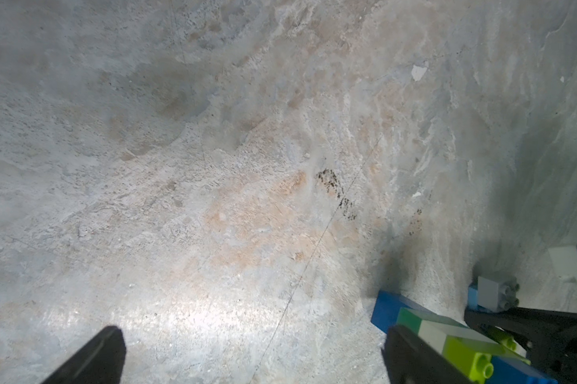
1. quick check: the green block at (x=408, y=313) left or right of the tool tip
right
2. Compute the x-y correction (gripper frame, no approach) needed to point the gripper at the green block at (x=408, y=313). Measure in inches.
5.0 to the right, 4.0 down
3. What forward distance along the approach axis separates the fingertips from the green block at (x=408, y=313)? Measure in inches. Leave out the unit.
3.5
